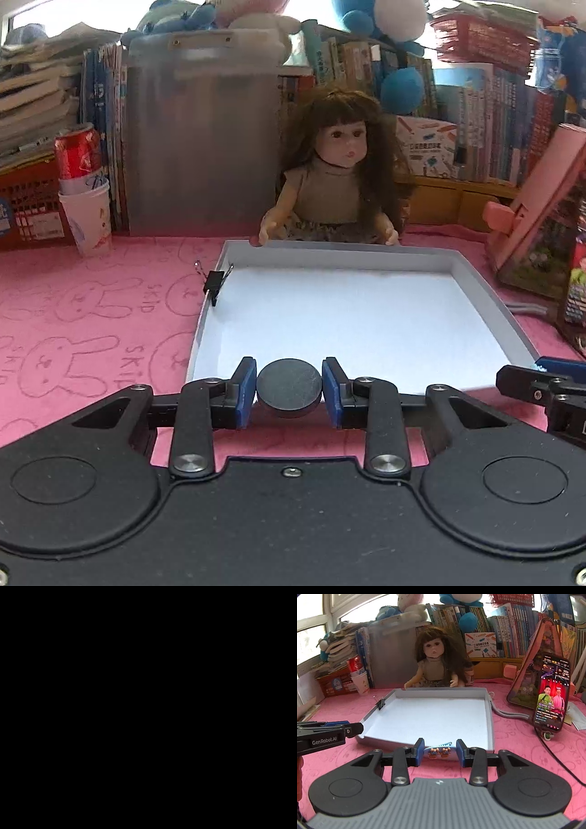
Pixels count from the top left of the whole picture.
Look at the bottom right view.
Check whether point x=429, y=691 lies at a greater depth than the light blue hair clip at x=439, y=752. Yes.
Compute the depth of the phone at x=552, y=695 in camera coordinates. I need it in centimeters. About 21.4 cm.
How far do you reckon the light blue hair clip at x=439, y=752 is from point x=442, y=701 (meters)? About 0.276 m.
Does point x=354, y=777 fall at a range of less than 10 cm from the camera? Yes.
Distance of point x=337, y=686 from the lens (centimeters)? About 59.1 cm.
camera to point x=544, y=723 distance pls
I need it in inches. About 8.9 in.
